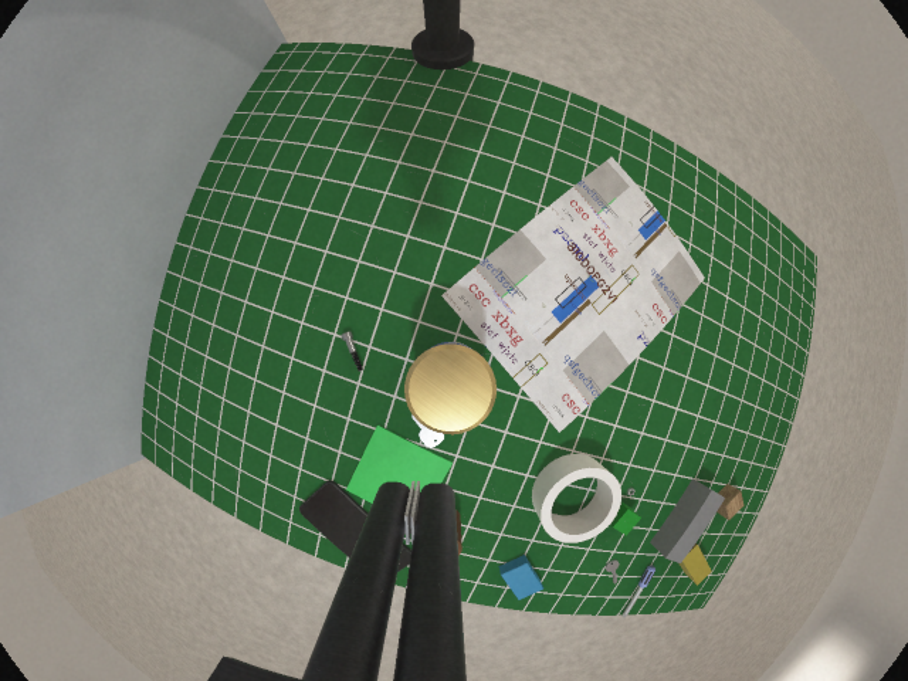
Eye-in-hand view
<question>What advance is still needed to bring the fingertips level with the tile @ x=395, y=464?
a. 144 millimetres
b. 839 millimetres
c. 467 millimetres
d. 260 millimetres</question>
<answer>d</answer>
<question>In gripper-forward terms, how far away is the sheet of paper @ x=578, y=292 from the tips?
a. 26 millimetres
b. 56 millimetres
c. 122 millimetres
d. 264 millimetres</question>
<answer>d</answer>
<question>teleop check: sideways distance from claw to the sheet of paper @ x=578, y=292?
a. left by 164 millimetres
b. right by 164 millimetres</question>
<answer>b</answer>
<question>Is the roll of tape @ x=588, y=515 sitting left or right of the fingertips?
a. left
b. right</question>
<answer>b</answer>
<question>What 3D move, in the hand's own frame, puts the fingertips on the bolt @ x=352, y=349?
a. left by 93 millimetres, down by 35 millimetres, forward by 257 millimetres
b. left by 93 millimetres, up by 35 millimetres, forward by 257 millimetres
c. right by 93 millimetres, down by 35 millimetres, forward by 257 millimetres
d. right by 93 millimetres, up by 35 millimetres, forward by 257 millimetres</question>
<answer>b</answer>
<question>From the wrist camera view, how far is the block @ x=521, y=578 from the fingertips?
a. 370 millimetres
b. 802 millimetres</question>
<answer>a</answer>
